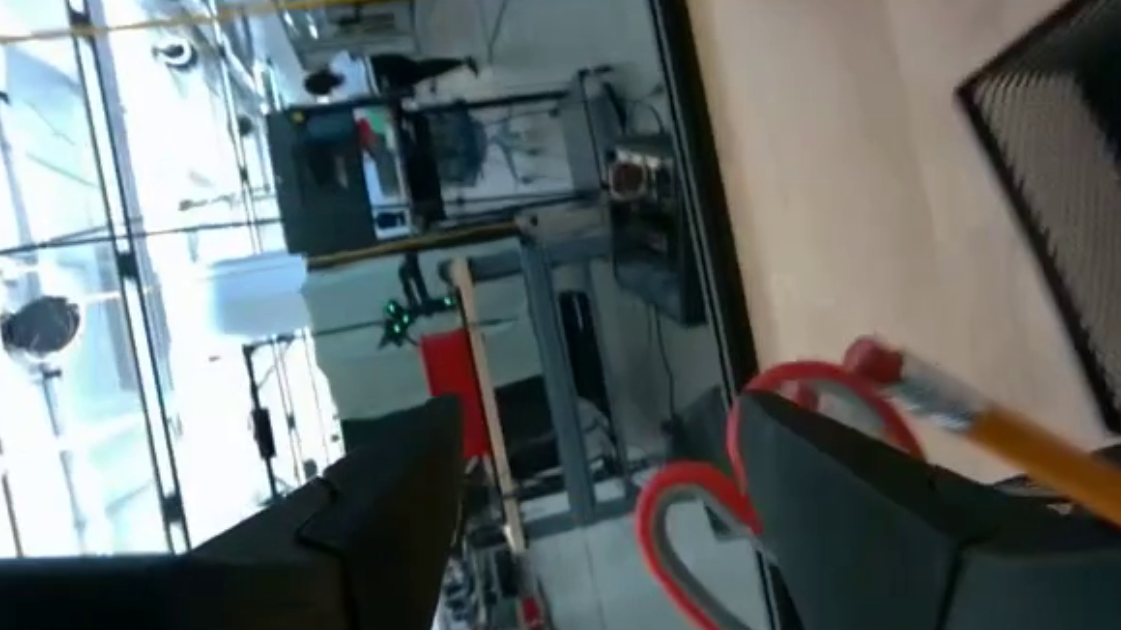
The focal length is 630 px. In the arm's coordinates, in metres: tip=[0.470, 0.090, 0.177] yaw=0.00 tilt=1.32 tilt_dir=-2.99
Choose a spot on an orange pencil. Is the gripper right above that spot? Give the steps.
Orange pencil: at (1027, 443)
Where the gripper would land: right of the image
Error right in the image ~ 0.022 m, after correcting for the viewing angle (in raw pixels, the point is left of the landing spot)
Error up in the image ~ -0.004 m
Image right, in the arm's axes = (cos(yaw), sin(yaw)) = (cos(0.00), sin(0.00)) = (1.000, 0.000)
Image up, in the arm's axes = (-sin(yaw), cos(yaw)) = (0.000, 1.000)
Move = error right * image right + error up * image up = 0.022 * (1.000, 0.000) + (-0.004) * (0.000, 1.000) = (0.022, -0.004) m
Target = tip + move = (0.470, 0.090) + (0.022, -0.004) = (0.492, 0.086) m
Distance to move = sqrt(0.022**2 + (-0.004)**2) = 0.022 m
Lined up (within 0.02 m)? 0.022 >= 0.02, so no
